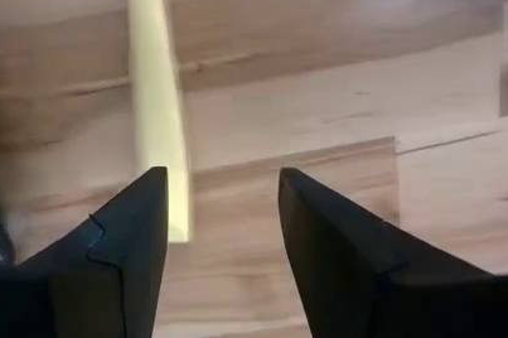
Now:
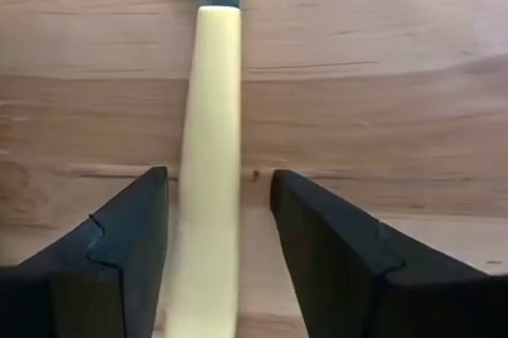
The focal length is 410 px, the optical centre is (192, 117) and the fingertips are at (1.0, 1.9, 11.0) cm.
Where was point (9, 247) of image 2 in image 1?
[29, 167]
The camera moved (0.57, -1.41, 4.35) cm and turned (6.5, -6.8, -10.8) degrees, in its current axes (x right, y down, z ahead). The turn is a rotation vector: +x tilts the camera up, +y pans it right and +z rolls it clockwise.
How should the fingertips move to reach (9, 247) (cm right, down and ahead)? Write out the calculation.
In image 1: (29, 167)
Lens distortion: small
With the camera's turn undone = (29, 167) rotated by (-6.5, 6.8, 10.8) degrees = (70, 185)
Shift in y = 185 − 247 = -62 px
Pixels from centre = 185 − 117 = 68 px
Depth = (focal length × move down − pixels from centre × move ahead) / shift = (410 × (-1.41) − 68 × 4.35) / (-62) = (-578.1 − 295.8) / (-62) = -873.9 / (-62) = 14.1 cm
Right of the camera = (x − centre x) × depth / focal length = (9 − 192) × 14.1 / 410 = -6.3 cm
Down from the camera = (y − centre y) × depth / focal length = (247 − 117) × 14.1 / 410 = 4.5 cm
From the fingertips = (right, down, depth) − fingertips = (-6.3, 4.5, 14.1) − (1.0, 1.9, 11.0) = (-7.3, 2.6, 3.1) cm
Between the fingers? no
